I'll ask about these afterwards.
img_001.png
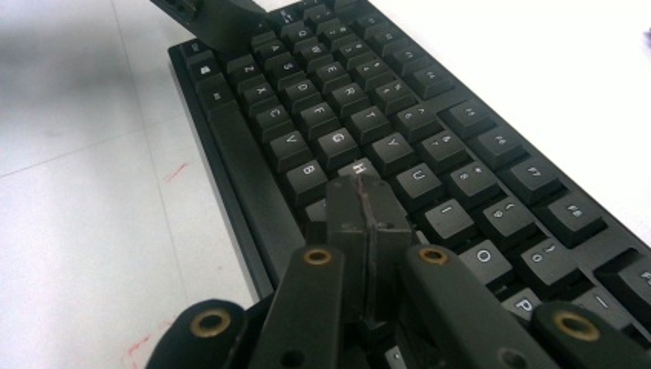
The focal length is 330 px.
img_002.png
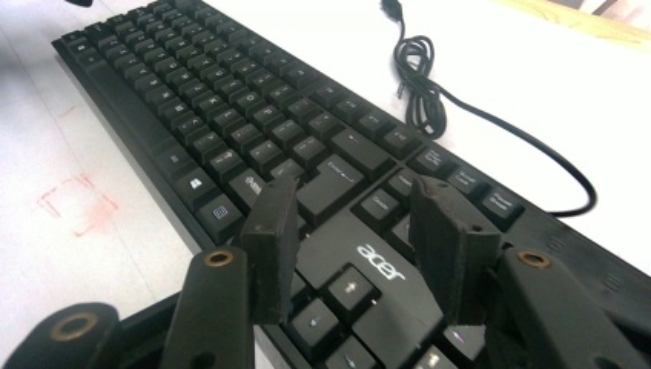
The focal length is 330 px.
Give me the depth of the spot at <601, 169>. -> That's 0.197 m.
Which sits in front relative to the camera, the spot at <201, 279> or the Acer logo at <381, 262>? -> That's the spot at <201, 279>.
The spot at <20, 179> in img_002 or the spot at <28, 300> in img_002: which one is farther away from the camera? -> The spot at <20, 179> in img_002 is farther.
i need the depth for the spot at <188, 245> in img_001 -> Close to 0.144 m.
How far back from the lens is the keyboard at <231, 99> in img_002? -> It's roughly 0.210 m from the lens.
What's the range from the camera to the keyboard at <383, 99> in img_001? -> Approximately 0.157 m.
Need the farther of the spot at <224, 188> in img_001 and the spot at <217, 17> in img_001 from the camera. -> Farther: the spot at <217, 17> in img_001
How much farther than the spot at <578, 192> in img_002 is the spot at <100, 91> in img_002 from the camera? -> Depth difference is 0.042 m.
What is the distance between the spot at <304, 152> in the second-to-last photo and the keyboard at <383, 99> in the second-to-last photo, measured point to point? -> Around 0.047 m.
